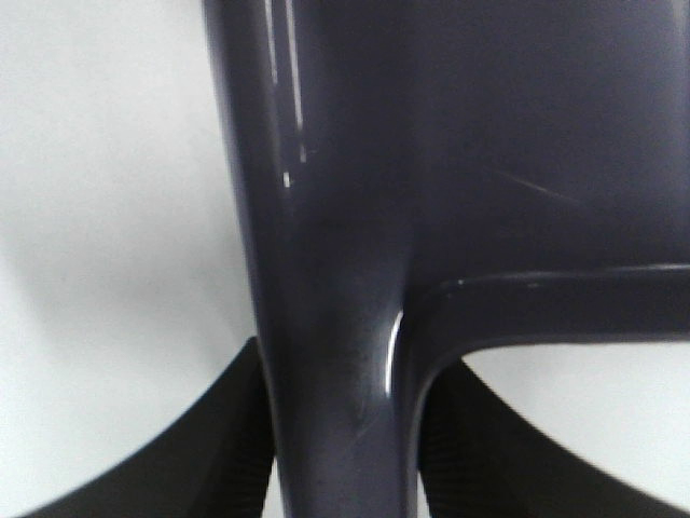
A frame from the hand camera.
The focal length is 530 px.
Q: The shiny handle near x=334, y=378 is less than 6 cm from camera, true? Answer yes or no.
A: no
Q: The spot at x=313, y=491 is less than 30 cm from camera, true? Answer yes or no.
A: yes
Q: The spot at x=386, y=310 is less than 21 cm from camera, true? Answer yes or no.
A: yes
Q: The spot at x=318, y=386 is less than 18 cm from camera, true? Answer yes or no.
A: yes
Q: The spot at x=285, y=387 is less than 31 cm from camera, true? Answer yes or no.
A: yes
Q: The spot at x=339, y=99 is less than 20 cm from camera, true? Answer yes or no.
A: yes
